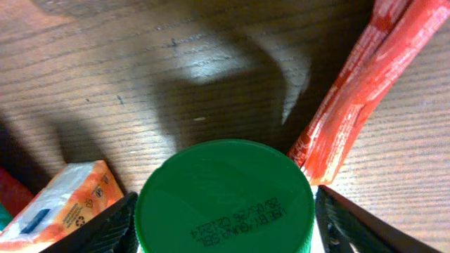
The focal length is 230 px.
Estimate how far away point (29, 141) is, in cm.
12.6
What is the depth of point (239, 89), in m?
0.100
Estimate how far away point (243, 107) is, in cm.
10.5
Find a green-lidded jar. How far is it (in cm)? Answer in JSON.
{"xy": [226, 201], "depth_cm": 7.9}
